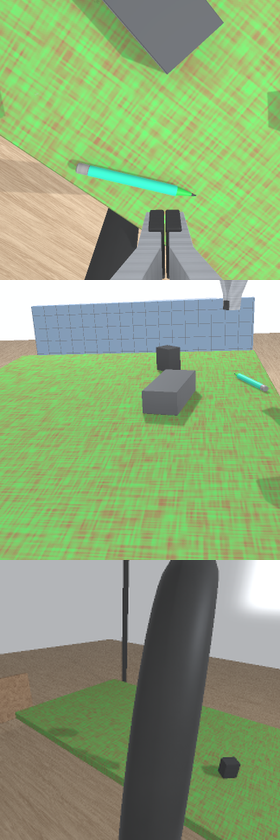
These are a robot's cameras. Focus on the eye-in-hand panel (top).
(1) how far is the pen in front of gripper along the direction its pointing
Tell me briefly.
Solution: 11.6 centimeters.
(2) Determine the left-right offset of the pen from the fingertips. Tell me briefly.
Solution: From here, 2.8 centimeters left.
